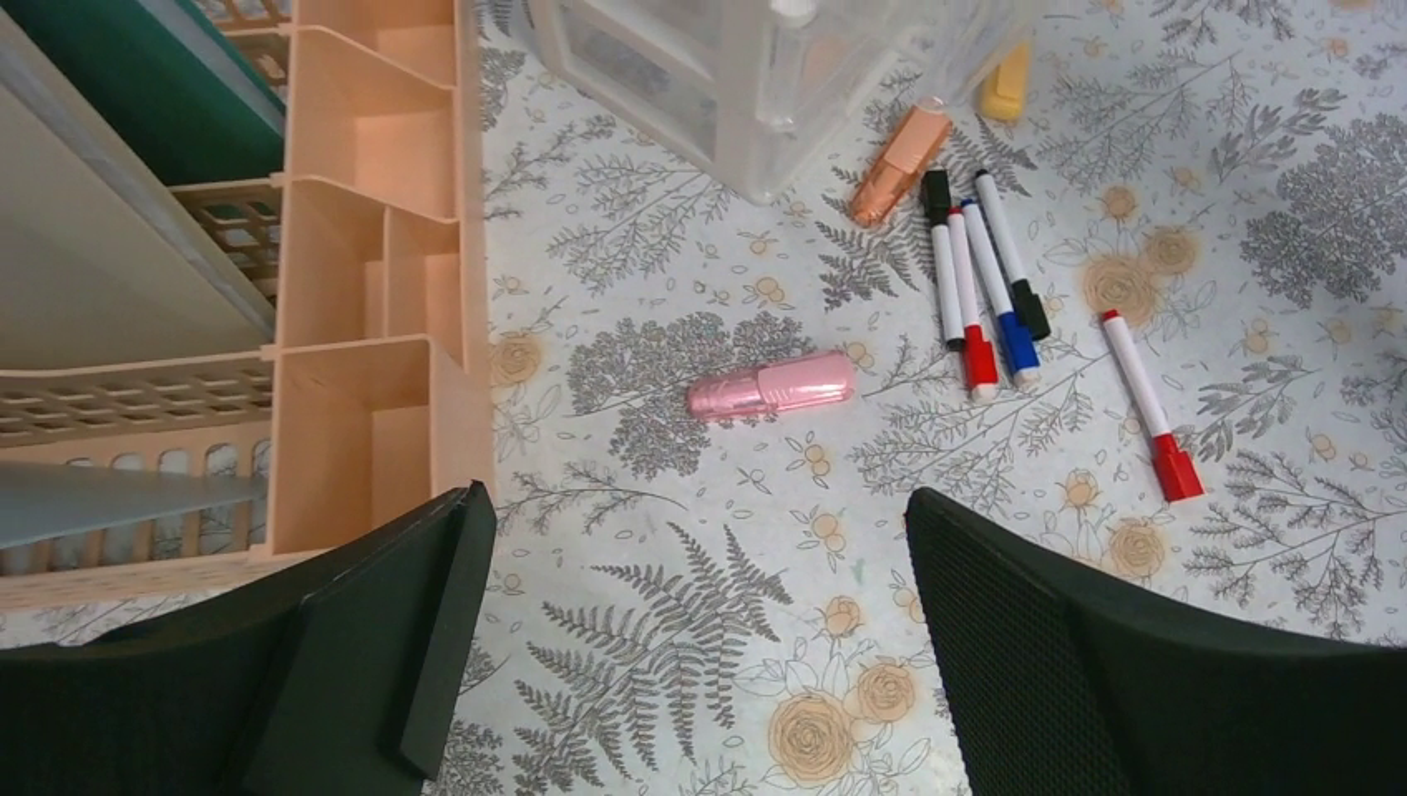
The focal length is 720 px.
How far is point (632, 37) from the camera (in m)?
0.343
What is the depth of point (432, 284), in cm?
37.5
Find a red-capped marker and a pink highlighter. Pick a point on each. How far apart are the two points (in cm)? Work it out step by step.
Red-capped marker: at (1175, 471), depth ≈ 35.5 cm
Pink highlighter: at (798, 382), depth ≈ 36.3 cm
Offset across the image ≈ 19.4 cm
Depth offset = 36.3 - 35.5 = 0.8 cm
Total distance = √(offset across the image² + depth offset²) = √(19.4² + 0.8²) = 19.4 cm
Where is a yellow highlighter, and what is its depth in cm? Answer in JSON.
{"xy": [1004, 87], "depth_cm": 40.9}
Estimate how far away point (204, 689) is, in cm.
6.4
